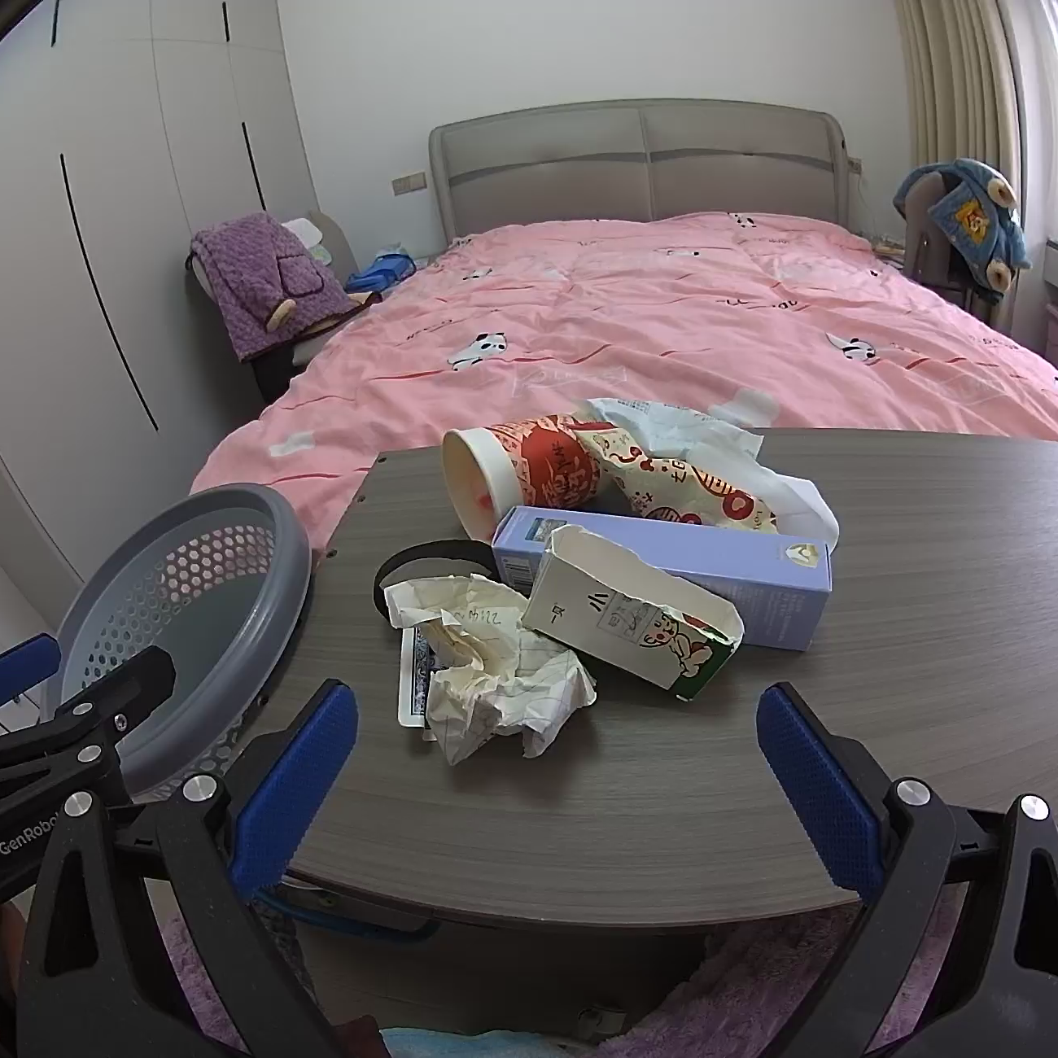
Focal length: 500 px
[INFO] distance between the tipped red paper cup at (x=518, y=481) and the small printed card at (x=412, y=679): 4.3 inches
[INFO] the torn white carton aperture needed: 1.7 inches
[INFO] point-to-point distance the lilac box at (x=720, y=578)–the grey wooden table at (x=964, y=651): 5.8 inches
[INFO] measured distance the torn white carton at (x=639, y=627) to the red-and-white wrapper at (x=687, y=487): 3.1 inches
[INFO] foreground pick, the lilac box vs the tipped red paper cup: the lilac box
